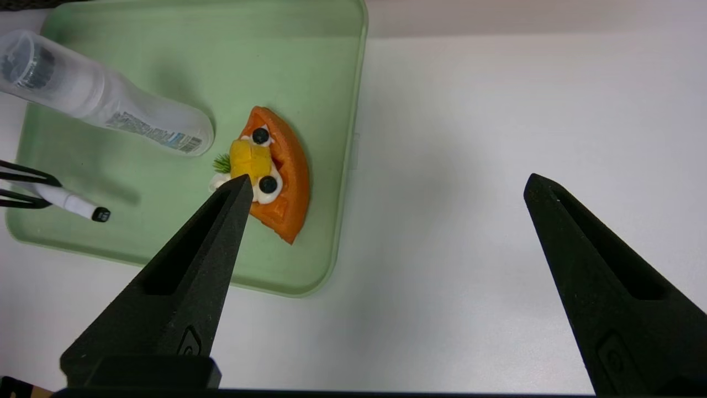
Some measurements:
Input: Quick one: depth of the surface at (x=634, y=79)?
Output: ~25.4 cm.
Input: Is it the case that the surface at (x=556, y=338) is closer to the camera than the surface at (x=59, y=76)? Answer yes or no.
Output: No.
Input: What's the camera's distance to the surface at (x=112, y=256)?
Output: ~35.4 cm.
Input: Quick sanity check: the surface at (x=184, y=246) more than 10 cm out from the camera? Answer yes or no.
Output: No.
